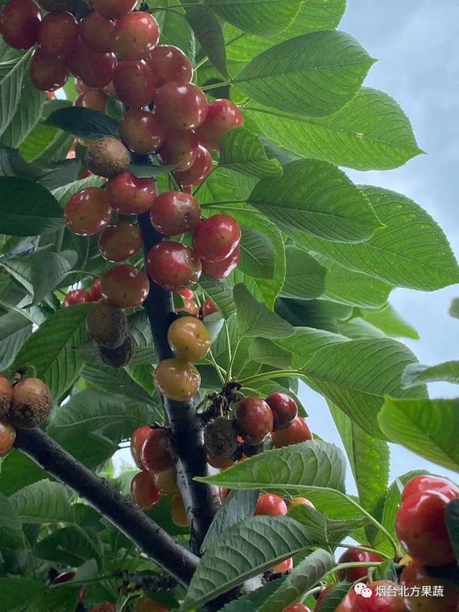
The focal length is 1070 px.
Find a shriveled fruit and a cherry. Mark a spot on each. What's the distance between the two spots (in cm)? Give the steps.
Shriveled fruit: pixel (30, 404), depth ~ 42.5 cm
Cherry: pixel (426, 527), depth ~ 34.7 cm
Offset across the image ~ 14.7 cm
Depth offset = 42.5 - 34.7 = 7.8 cm
Straight-line distance = sqrt(offset across the image**2 + depth offset**2) = sqrt(14.7**2 + 7.8**2) = 16.6 cm
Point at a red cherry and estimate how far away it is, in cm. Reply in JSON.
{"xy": [173, 265], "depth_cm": 44.6}
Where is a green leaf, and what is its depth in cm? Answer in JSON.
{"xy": [346, 133], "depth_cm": 50.7}
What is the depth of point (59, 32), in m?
0.461
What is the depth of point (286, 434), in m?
0.492
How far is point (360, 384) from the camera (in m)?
0.453
